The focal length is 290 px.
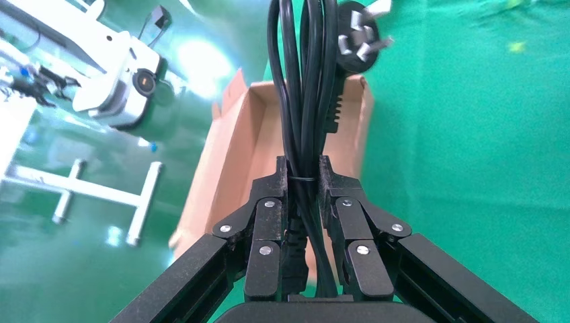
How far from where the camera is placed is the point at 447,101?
0.301 meters

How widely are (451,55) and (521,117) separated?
9.6 centimetres

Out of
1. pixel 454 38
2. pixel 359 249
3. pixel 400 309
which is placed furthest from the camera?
pixel 454 38

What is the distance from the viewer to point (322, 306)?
7.0 cm

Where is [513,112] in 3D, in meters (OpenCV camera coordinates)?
(0.211, -0.049, 0.267)

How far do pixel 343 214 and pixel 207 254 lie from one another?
0.052 m

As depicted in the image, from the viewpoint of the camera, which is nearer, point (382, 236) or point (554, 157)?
point (382, 236)

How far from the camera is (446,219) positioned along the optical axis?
0.901ft

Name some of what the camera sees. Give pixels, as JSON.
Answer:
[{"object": "box", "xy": [222, 155]}, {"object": "cable", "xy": [303, 81]}]

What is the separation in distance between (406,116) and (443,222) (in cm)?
11.8

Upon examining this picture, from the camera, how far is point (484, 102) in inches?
11.11

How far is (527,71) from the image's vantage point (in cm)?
26.9

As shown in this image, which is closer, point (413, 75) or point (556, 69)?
point (556, 69)

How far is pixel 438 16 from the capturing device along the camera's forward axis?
12.97 inches

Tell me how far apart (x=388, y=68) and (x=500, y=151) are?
0.495 ft

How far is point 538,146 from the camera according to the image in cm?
25.2

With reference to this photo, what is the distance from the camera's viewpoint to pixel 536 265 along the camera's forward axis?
0.766 ft

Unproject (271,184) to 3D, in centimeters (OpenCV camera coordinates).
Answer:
(-0.6, 0.9, 13.7)
